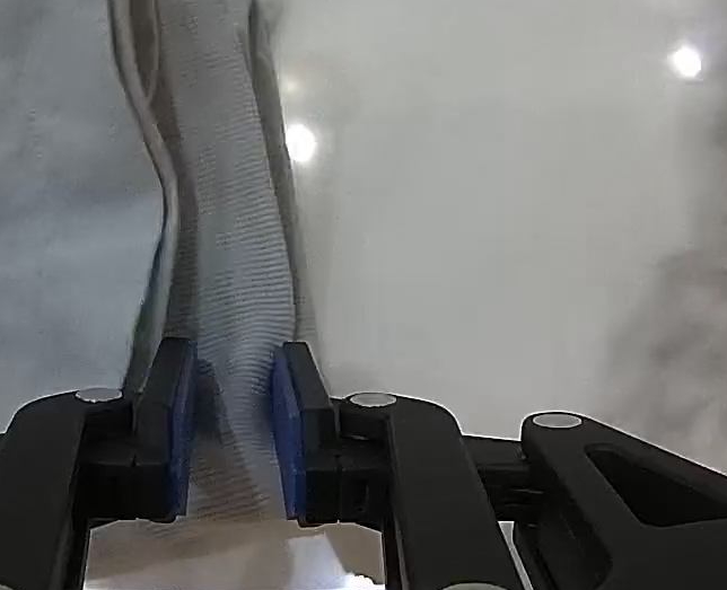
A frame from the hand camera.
Query: How far is the point at (379,55) from the point at (46,579) (inches)?
Result: 7.0
Query: Figure out the depth difference between the point at (137,543) and the closer point at (46,579)
In inches, please.
Result: 3.6
Query: How far off is the point at (278,298) from whoever took this picture (inches)?
Result: 6.1
Query: Given the point at (379,55) and the point at (703,428), return the one closer to the camera.
Result: point at (703,428)
Query: Now determine: the point at (677,167) or the point at (443,502), which is farther from the camera?
Result: point at (677,167)
